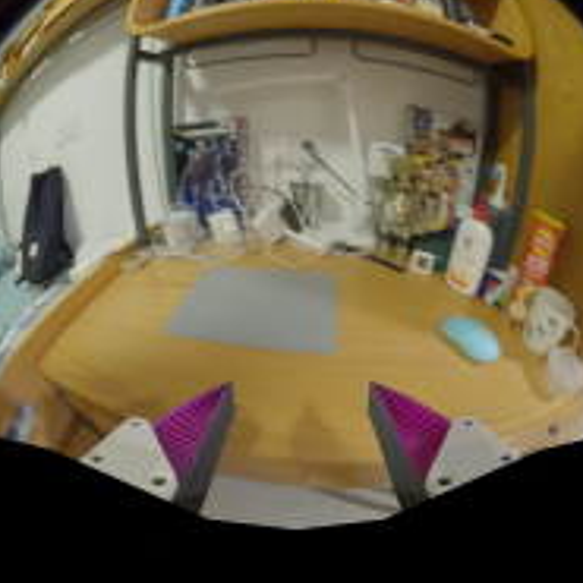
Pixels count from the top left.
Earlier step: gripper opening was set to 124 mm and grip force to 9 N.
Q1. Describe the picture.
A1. A two-jawed gripper is held in front of a wooden desk with a grey mat, a light blue mouse, a mug, figurines and cables on it.

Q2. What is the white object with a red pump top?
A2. Bottle

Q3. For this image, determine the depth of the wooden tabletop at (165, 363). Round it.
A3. 34cm

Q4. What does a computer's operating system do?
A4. It manages the computer's hardware and lets programs run on it.

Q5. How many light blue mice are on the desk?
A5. There is one light blue mouse on the desk.

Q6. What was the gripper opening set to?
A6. 124 mm

